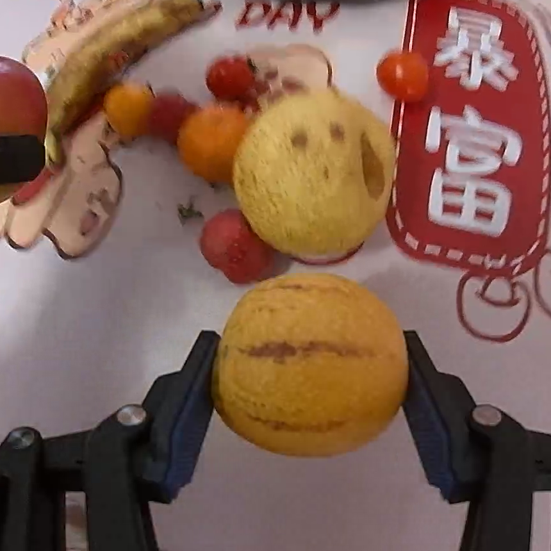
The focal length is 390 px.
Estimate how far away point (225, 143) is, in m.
0.177
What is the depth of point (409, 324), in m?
0.174
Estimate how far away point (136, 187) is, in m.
0.212
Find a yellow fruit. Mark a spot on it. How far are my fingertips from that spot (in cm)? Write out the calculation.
Where the fingertips would meet: pixel (311, 344), depth ≈ 12.9 cm
Yellow fruit: pixel (311, 370), depth ≈ 8.4 cm
Forward = object depth − fingertip depth = 8.4 − 12.9 = -4.5 cm
Right of the fingertips ≈ 0.0 cm
Down from the fingertips ≈ -0.7 cm
Total distance = √(forward² + right² + down²) = √((-4.5)² + 0.0² + (-0.7)²) = 4.6 cm
